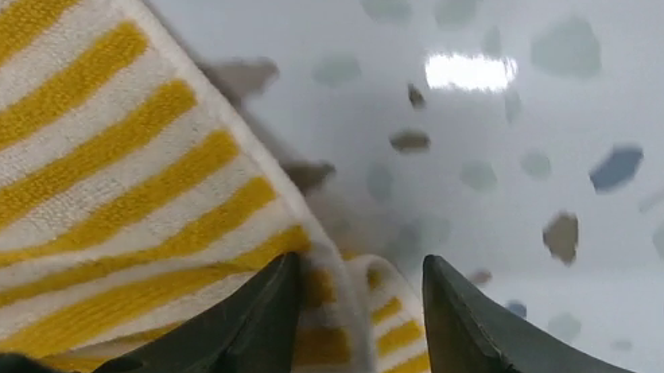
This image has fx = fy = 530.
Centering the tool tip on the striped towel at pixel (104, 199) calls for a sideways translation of 6.6 centimetres to the left.
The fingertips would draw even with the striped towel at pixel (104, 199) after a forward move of 0.6 centimetres.
